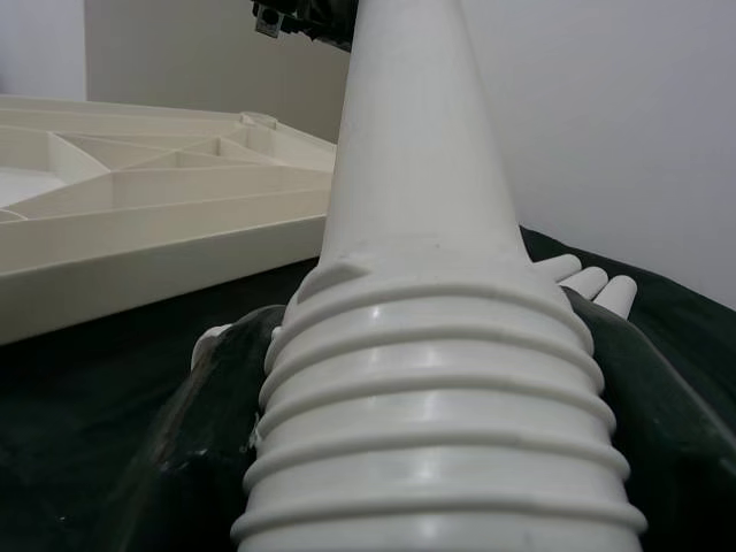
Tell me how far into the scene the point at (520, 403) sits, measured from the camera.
5.8 centimetres
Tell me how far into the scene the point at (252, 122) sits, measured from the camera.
57.9 centimetres
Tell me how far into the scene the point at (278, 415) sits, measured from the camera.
6.0 centimetres
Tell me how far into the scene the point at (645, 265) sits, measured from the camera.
47.4 centimetres
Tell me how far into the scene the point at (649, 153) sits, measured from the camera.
46.4 centimetres
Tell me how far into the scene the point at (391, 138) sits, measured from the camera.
7.8 centimetres
